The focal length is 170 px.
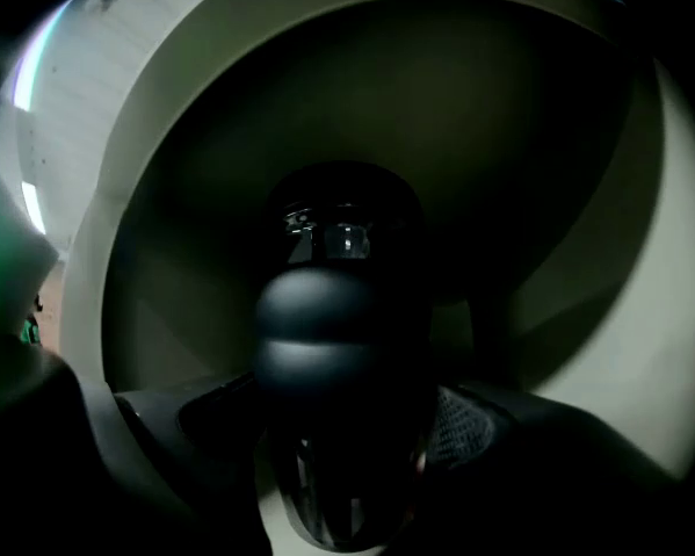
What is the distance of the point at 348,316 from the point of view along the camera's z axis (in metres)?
0.073

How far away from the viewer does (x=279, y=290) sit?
82 millimetres

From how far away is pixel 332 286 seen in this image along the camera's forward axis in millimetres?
74

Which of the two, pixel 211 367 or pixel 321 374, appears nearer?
pixel 321 374

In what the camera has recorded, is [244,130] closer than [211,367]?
Yes

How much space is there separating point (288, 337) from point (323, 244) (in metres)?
0.048

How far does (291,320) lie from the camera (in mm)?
76

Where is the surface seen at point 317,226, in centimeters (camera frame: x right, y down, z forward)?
(-1.5, -2.6, 8.5)

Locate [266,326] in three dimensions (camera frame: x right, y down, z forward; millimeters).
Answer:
(-41, 25, 82)

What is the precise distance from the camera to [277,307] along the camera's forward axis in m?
0.079

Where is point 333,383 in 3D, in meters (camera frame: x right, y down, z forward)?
(-0.006, 0.046, 0.069)

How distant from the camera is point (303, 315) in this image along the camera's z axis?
0.075m

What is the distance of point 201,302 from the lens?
0.311ft

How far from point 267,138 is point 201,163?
0.117 ft

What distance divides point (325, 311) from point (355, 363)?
0.086 ft

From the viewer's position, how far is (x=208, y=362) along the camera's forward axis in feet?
0.296

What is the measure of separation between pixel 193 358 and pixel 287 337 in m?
0.073

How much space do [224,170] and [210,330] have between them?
9.8 cm

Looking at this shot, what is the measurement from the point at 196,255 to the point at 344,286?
103 millimetres

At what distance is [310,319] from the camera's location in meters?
0.074
